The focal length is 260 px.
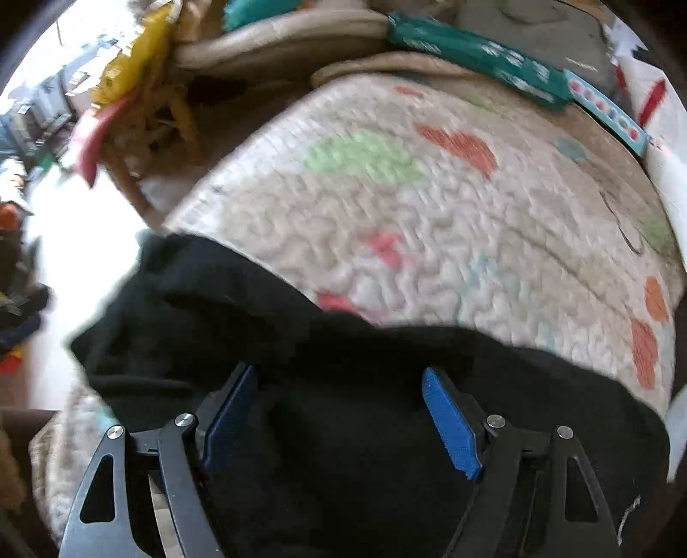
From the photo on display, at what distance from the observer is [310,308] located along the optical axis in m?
0.126

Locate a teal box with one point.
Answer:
(472, 52)

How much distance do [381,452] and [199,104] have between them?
48.04 inches

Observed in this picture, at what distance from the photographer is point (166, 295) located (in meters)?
0.123

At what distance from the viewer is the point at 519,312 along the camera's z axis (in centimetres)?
16.1

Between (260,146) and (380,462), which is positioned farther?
(260,146)

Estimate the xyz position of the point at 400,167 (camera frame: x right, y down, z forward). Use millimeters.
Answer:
(52, -109, 202)

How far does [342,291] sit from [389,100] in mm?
263

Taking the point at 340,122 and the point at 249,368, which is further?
the point at 340,122

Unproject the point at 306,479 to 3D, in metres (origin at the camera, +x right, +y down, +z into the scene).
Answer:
(-0.016, 0.087, 0.102)

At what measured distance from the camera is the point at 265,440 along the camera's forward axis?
0.110 metres

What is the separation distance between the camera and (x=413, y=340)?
0.396ft

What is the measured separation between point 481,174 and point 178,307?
0.267 metres

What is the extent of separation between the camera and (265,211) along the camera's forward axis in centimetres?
17.9

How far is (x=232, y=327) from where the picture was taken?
122mm

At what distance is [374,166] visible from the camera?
20.1 cm

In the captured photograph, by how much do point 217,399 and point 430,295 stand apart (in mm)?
134

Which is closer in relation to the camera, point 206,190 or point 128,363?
point 128,363
